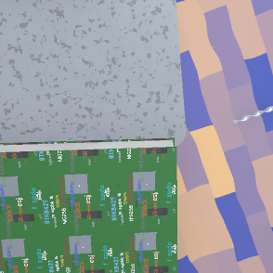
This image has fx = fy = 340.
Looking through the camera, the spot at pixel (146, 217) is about 28.4 centimeters away.
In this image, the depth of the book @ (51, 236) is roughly 29.1 centimeters.
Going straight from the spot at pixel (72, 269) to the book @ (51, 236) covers 3.5 centimeters.
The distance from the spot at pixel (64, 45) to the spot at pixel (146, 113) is 8.5 centimeters.
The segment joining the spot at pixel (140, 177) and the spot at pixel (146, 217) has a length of 3.5 centimeters.
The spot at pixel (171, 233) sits 28.8 centimeters from the camera.
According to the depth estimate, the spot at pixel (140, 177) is 27.4 centimeters from the camera.
